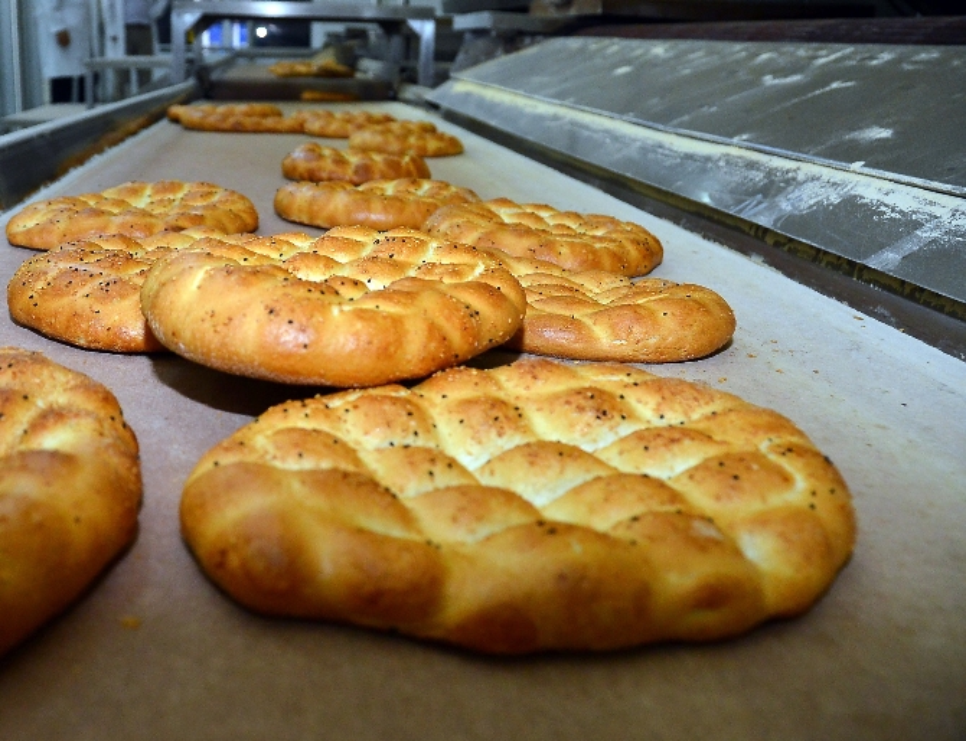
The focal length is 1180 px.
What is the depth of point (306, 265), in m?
0.62
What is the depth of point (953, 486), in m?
0.57
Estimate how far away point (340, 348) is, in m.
0.56
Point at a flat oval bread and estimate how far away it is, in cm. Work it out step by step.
Position in the image: (521, 511)
Edges: (180, 511), (849, 516)
Apparent span = √((849 - 180)² + (516 - 511)²) = 669 px
True span ≈ 27.0 cm
Depth = focal length · true span / apparent span = 1180 · 27.0 / 669 = 47.6 cm
